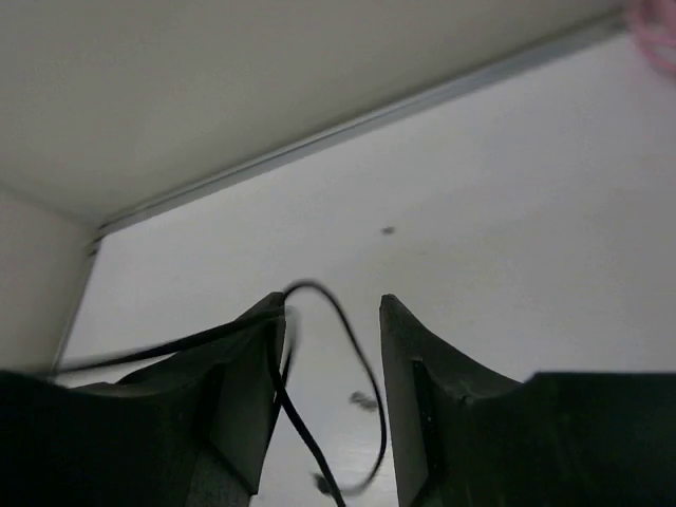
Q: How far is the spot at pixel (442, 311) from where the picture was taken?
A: approx. 14.4 inches
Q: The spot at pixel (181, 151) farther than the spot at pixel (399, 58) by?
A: approx. 7.1 inches
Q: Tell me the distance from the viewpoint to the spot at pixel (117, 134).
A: approx. 24.4 inches
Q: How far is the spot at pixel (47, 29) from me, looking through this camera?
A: approx. 18.4 inches
